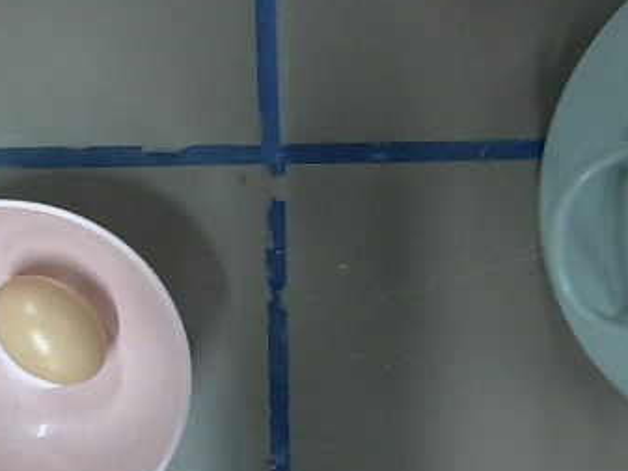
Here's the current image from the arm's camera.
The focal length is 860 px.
Q: Estimate the distance from the camera to the point at (599,306).
A: 354 millimeters
Q: Measure how far the point at (213,151) and the point at (120,341) are from each other.
A: 102 millimeters
Q: The point at (97,453) from the point at (164,360), distance?
A: 59 millimeters
Q: What is the depth value of the point at (120,341)?
A: 407 millimeters
